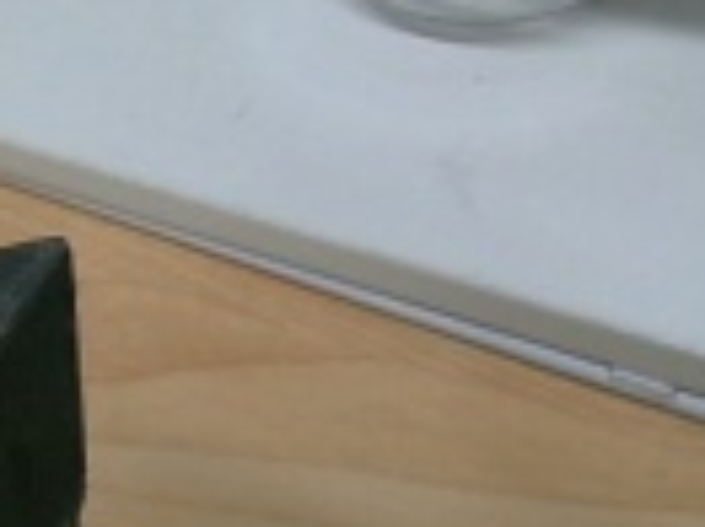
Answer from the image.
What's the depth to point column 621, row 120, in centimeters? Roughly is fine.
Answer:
Maybe 21 cm.
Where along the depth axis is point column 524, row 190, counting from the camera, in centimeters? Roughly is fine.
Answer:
Roughly 20 cm.
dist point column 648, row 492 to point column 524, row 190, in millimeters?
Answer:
approx 55 mm
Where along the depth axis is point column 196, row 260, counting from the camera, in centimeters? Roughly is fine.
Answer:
Maybe 22 cm.
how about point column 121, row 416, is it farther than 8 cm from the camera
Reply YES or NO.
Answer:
YES
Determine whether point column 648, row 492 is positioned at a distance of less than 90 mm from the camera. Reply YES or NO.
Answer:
NO
